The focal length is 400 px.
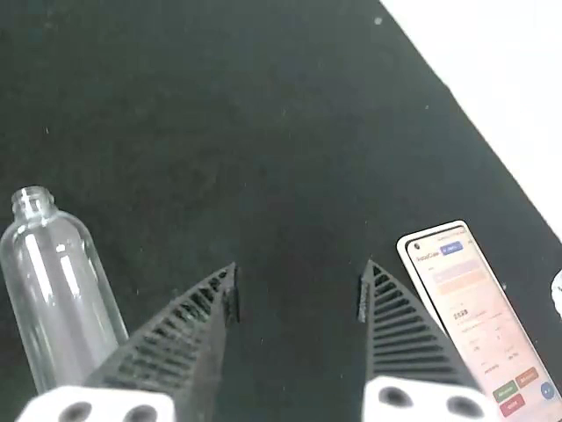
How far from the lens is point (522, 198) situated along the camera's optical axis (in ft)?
1.27

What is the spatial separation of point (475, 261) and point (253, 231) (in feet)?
0.67

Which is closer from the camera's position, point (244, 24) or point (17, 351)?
point (17, 351)

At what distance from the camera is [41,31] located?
0.898ft

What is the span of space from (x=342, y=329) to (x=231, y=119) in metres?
0.17

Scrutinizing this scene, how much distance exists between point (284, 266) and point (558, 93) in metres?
0.34

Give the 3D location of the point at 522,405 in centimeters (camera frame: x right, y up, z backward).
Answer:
(18.9, -15.1, -30.3)

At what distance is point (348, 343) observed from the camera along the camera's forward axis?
27.0 cm

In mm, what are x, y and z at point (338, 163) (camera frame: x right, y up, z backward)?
(51, 37, -324)

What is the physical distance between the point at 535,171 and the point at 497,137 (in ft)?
0.18

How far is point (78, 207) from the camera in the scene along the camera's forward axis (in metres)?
0.24

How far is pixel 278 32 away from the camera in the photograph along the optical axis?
35.2 centimetres

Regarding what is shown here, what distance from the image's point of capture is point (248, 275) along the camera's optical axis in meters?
0.26

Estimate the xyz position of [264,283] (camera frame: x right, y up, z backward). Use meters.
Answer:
(-0.007, -0.050, -0.265)

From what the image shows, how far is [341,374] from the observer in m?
0.26

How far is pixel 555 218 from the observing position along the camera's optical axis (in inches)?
16.64

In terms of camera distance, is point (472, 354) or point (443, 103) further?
point (443, 103)

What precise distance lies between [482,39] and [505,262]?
0.24 meters

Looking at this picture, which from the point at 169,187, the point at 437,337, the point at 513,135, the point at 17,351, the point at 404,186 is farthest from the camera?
the point at 513,135

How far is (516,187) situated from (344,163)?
0.626ft

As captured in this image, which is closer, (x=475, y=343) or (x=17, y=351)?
(x=17, y=351)

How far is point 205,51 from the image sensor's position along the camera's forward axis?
31.4 centimetres

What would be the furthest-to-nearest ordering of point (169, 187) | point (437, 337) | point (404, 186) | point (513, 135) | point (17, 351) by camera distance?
point (513, 135), point (404, 186), point (169, 187), point (17, 351), point (437, 337)
